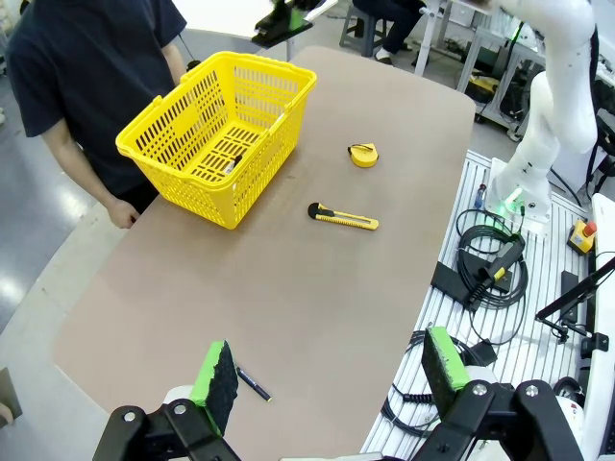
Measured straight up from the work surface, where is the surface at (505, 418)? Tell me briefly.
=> Its height is 48.6 centimeters.
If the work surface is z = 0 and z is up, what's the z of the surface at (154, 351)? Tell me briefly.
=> Its height is 0.0 centimeters.
